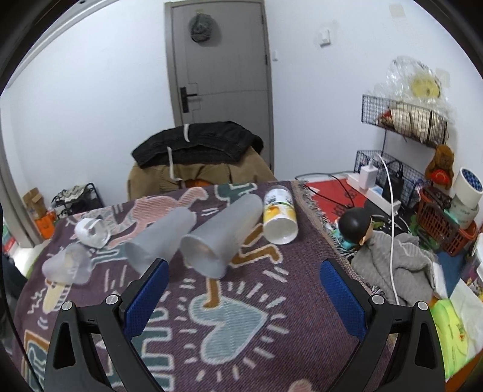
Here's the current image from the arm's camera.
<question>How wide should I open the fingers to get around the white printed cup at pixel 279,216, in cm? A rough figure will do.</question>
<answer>6 cm</answer>
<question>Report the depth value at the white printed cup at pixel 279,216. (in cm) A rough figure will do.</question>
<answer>31 cm</answer>
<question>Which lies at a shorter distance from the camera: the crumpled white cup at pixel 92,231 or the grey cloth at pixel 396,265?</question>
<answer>the grey cloth</answer>
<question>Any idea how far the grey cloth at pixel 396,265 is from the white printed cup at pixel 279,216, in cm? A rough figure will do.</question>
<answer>22 cm</answer>
